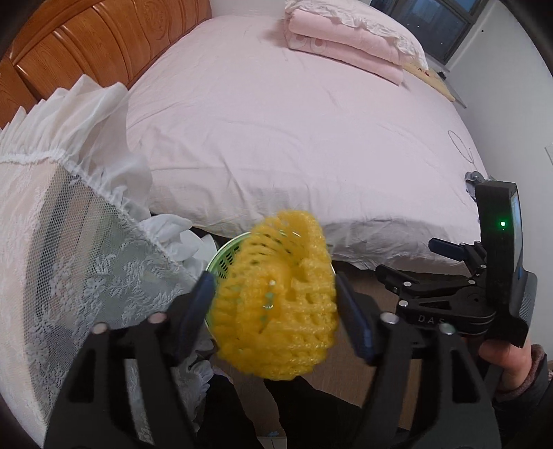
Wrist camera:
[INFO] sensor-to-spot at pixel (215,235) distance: 54.7 cm
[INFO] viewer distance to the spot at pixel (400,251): 57.7 cm
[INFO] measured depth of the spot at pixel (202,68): 61.7 cm
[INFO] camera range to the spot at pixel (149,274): 26.6 cm
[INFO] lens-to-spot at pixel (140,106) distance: 51.5 cm
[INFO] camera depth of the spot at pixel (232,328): 9.7 cm
